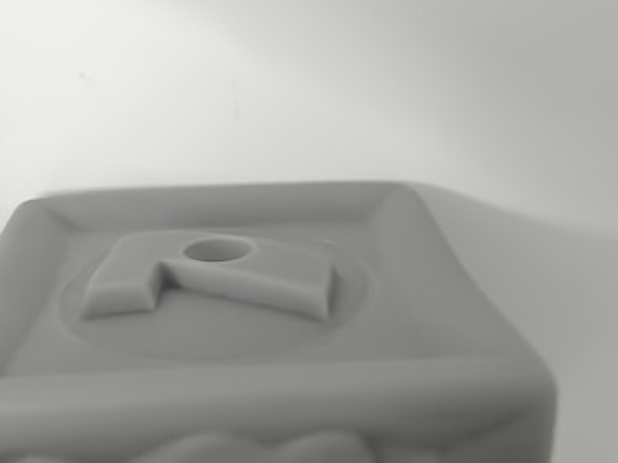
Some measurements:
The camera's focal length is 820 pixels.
Distance (pixel (482,216), pixel (217,392)) (centimetres) ... 6.2
closer to camera (pixel (609,358) vs pixel (43,428)) ... pixel (43,428)
Euclidean pixel (275,437)–pixel (472,0) (centimetres) ... 6.7
pixel (221,181) → pixel (43,428) length (centimetres) ... 5.4
